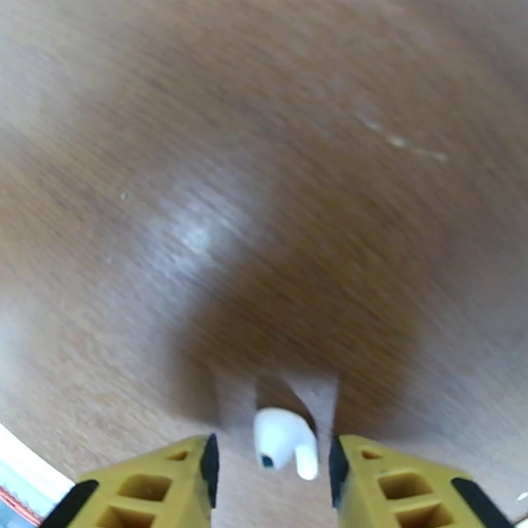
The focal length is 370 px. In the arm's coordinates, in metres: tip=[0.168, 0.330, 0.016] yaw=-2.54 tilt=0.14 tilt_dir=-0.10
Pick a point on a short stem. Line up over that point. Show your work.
Short stem: at (306, 462)
Spot straight below the gripper: (288, 447)
Gap right in the image ≈ 0.005 m
Gap up in the image ≈ -0.007 m
Image right, in the arm's axes = (cos(yaw), sin(yaw)) = (cos(-2.54), sin(-2.54)) = (-0.824, -0.566)
Image up, in the arm's axes = (-sin(yaw), cos(yaw)) = (0.566, -0.824)
Move = gap right · image right + gap up · image up = 0.005 · (-0.824, -0.566) + (-0.007) · (0.566, -0.824) = (-0.008, 0.003) m
Goal = tip + move = (0.168, 0.330) + (-0.008, 0.003) = (0.160, 0.333) m
Length of the move = √((-0.008)² + 0.003²) = 0.009 m
Already lined up (within 0.02 m)? 0.009 < 0.02, so yes
